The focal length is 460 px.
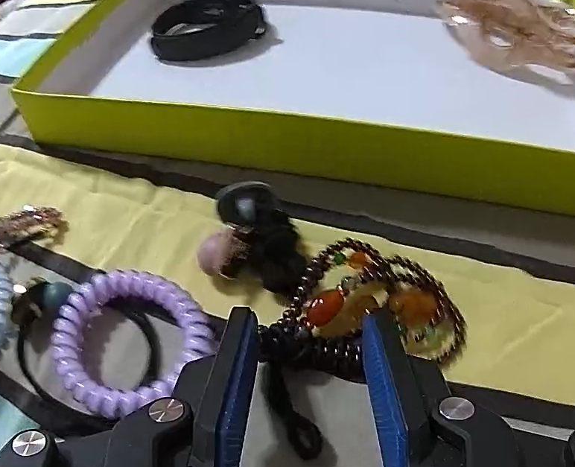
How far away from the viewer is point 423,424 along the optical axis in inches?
2.97

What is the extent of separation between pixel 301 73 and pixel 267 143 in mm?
70

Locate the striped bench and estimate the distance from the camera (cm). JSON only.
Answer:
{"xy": [570, 326], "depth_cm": 12.9}

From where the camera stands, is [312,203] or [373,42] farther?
[373,42]

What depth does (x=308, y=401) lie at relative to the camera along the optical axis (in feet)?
0.418

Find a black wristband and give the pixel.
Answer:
(205, 25)

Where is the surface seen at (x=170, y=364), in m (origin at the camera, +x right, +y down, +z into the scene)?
(-0.037, 0.041, 0.137)

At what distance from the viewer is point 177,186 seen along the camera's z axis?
181mm

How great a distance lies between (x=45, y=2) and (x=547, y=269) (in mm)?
424

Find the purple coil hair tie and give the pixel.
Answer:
[132, 342]

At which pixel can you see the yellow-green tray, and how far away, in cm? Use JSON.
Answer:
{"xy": [310, 148], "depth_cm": 16.1}

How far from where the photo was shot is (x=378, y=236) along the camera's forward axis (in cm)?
15.8

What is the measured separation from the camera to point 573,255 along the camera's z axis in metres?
0.145

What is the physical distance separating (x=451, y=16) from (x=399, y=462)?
0.225 metres

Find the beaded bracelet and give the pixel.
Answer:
(371, 304)

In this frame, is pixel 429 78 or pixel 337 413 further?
pixel 429 78

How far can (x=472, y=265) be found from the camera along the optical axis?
14.8 centimetres

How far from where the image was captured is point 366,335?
4.50 inches

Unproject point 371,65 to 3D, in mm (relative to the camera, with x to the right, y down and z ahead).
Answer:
(41, -83, 216)

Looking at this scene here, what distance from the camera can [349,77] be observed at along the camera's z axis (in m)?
0.210

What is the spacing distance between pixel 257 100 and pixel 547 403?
17.1 centimetres

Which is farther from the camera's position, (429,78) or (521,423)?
(429,78)

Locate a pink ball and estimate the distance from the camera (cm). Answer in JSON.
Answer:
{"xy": [217, 255], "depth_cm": 14.6}
